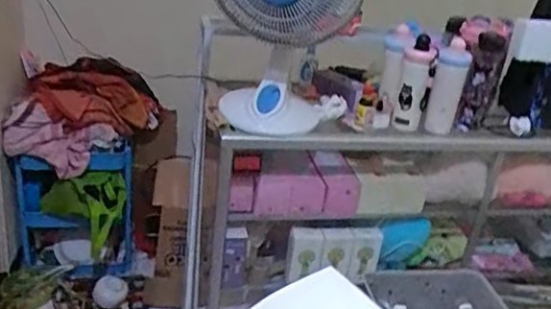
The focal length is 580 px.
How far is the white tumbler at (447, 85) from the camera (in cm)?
143.7
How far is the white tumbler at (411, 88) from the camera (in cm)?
142.1
